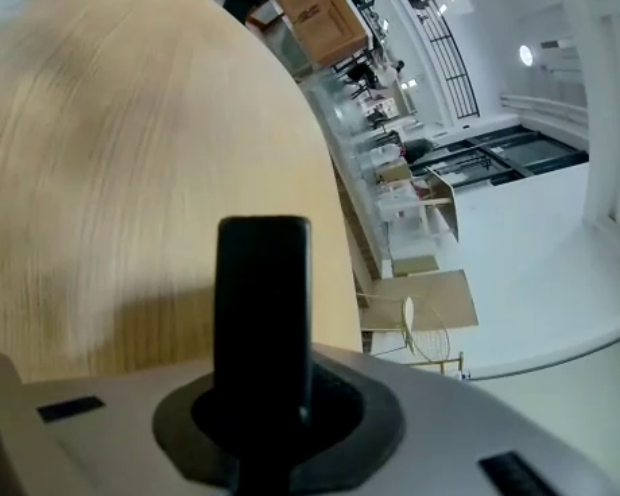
The extra depth of the spot at (x=405, y=313) over the spot at (x=208, y=147) is 46 inches.
Relative to the camera, the spot at (x=194, y=183) sits at a depth of 6 inches.
Between the spot at (x=178, y=245) and the spot at (x=390, y=295), the one closer to the camera is the spot at (x=178, y=245).
Along the camera's viewing axis, the spot at (x=357, y=275) is 67 inches out.
